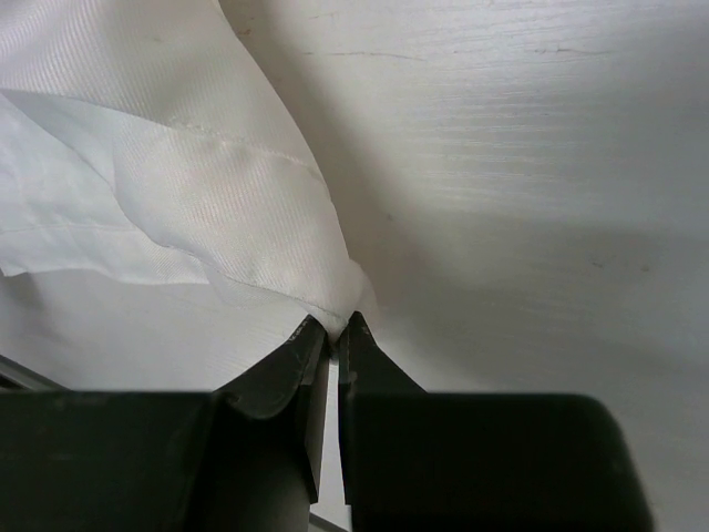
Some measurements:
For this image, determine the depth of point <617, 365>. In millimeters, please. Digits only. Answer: 138
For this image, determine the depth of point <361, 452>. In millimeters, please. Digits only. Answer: 39
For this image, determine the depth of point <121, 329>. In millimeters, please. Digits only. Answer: 308
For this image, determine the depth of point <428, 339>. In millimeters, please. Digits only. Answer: 173
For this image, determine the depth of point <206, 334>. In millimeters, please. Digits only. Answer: 255
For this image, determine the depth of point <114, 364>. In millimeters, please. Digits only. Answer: 346
